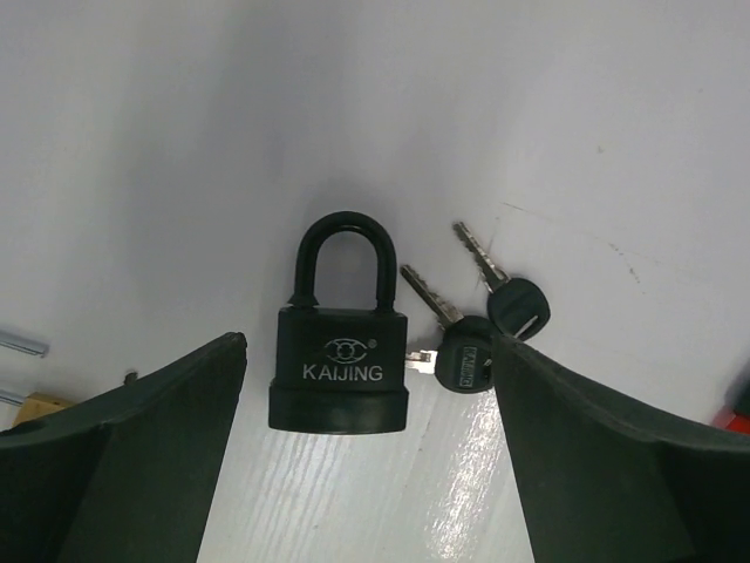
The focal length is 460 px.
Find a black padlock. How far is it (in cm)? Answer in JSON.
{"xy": [336, 384], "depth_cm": 17.7}
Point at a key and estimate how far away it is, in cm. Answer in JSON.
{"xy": [519, 313], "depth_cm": 20.5}
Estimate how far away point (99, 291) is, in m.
0.186
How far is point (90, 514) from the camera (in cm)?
7.0
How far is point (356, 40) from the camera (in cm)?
18.6
